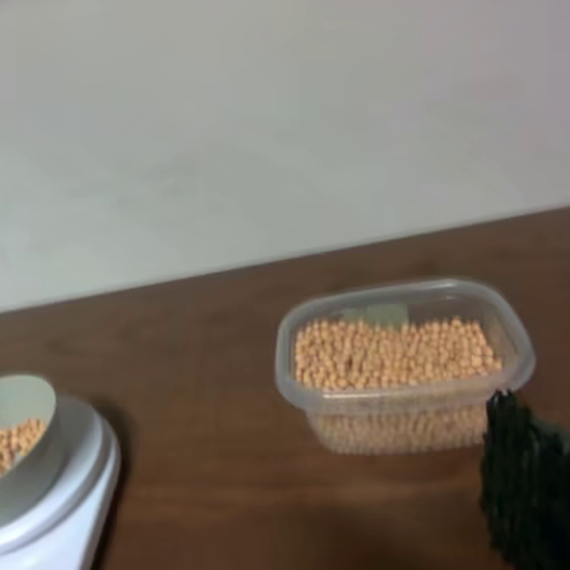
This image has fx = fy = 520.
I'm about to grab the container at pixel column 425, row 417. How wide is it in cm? 15.7 cm
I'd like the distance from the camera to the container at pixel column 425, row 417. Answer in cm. 32.5 cm
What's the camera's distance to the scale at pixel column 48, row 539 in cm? 34.3 cm
